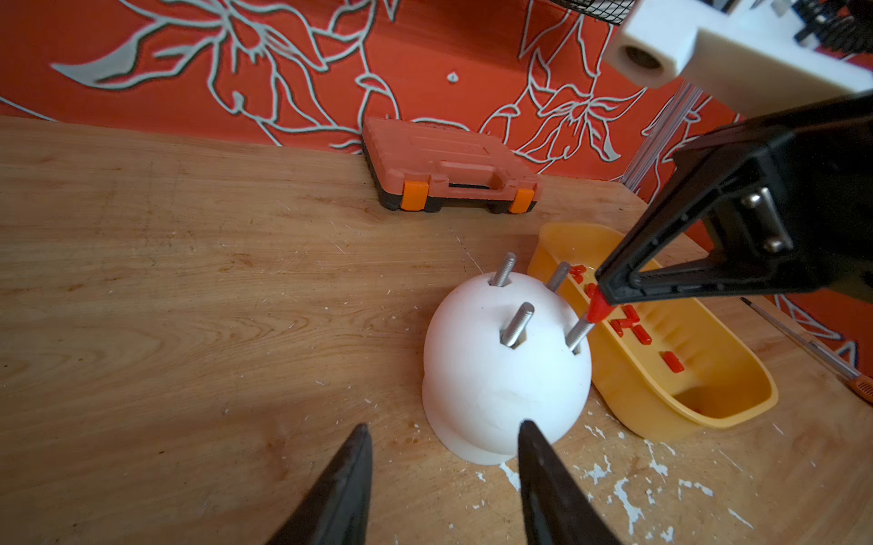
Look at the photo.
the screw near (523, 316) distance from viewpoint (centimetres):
16
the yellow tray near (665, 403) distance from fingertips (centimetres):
23
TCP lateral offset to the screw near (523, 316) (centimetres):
4 right
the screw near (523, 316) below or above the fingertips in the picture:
above
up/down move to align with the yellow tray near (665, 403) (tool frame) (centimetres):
11 down
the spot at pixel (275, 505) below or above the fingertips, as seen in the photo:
below
